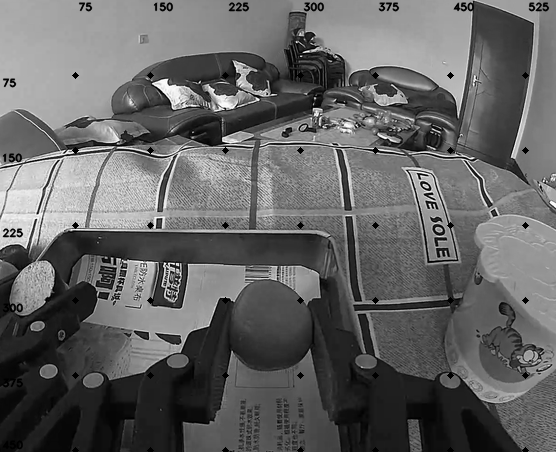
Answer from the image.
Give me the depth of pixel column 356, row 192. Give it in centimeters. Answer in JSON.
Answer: {"value_cm": 23}
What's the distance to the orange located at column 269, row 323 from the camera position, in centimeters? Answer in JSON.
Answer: {"value_cm": 10}
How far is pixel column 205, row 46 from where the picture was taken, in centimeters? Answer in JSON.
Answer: {"value_cm": 257}
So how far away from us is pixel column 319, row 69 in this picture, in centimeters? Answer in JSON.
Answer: {"value_cm": 322}
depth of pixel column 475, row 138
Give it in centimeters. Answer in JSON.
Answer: {"value_cm": 309}
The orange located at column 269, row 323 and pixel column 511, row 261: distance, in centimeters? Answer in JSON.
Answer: {"value_cm": 12}
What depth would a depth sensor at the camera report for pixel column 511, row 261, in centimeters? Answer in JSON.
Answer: {"value_cm": 11}
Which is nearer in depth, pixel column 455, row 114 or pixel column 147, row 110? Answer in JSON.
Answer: {"value": "pixel column 147, row 110"}
